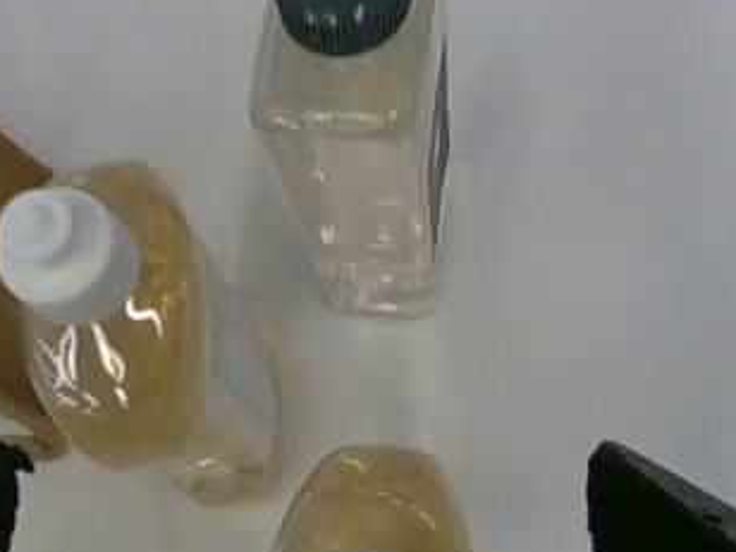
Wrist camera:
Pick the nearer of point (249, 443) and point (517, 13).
Point (249, 443)
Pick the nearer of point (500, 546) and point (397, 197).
Point (397, 197)
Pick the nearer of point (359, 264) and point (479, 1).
Point (359, 264)
